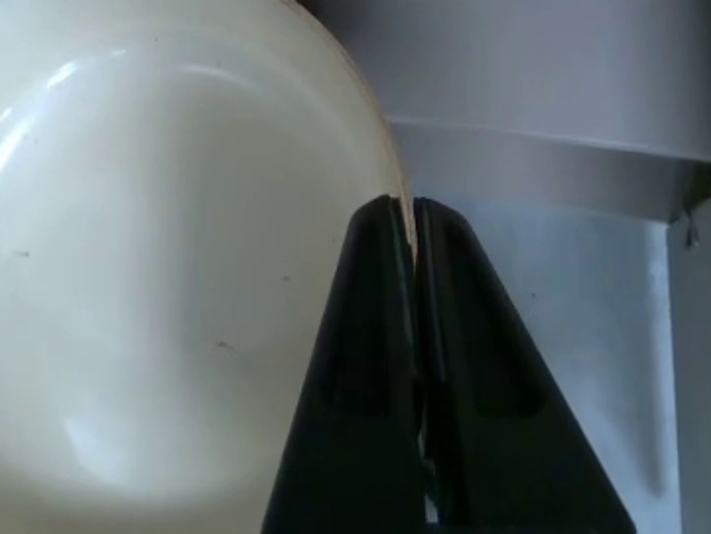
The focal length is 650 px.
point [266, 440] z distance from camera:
180 mm
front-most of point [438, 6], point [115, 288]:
point [115, 288]
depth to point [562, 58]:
539 mm
